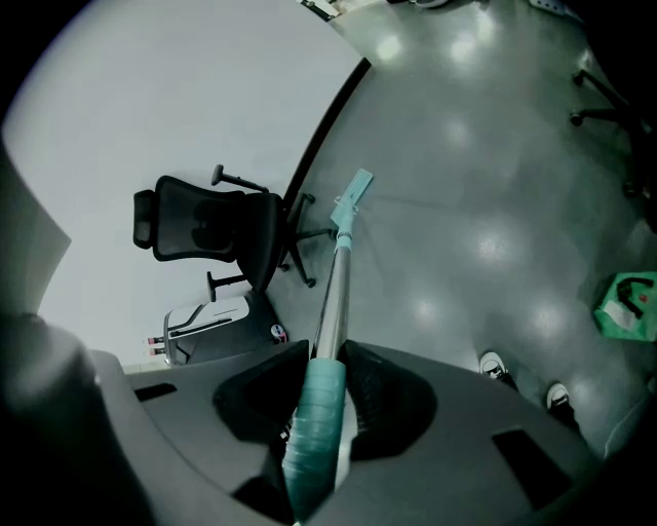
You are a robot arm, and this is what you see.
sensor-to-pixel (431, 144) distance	528mm.
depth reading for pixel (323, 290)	1006mm.
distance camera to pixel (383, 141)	687mm.
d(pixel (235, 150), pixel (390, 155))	887mm.
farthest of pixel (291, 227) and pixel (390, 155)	Pixel (291, 227).
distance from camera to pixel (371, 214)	768mm.
